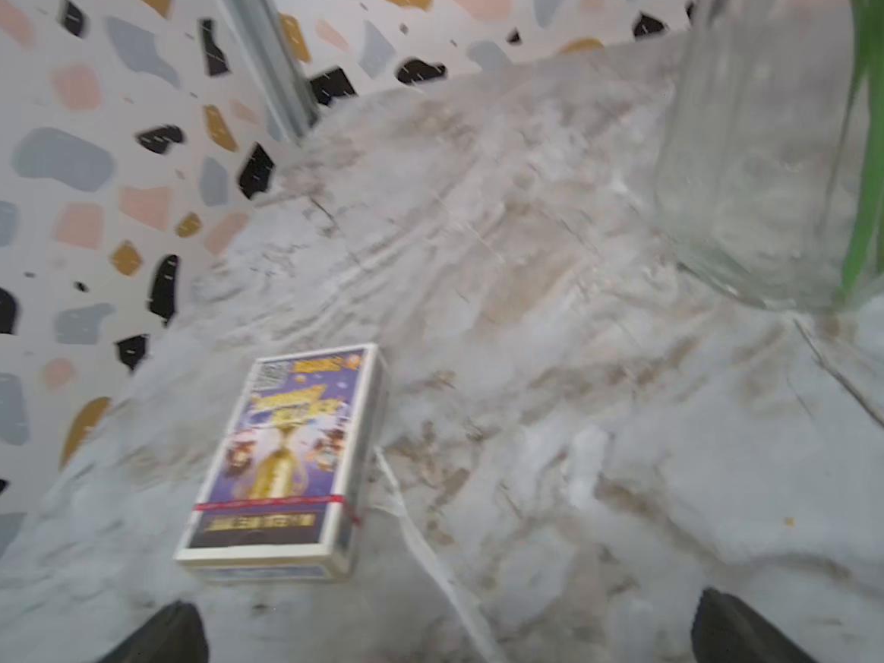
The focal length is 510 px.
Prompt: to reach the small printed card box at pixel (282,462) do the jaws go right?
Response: no

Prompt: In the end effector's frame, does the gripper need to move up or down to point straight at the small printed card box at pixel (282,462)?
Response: Down.

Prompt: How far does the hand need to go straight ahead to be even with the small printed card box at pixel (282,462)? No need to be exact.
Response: 9 cm.

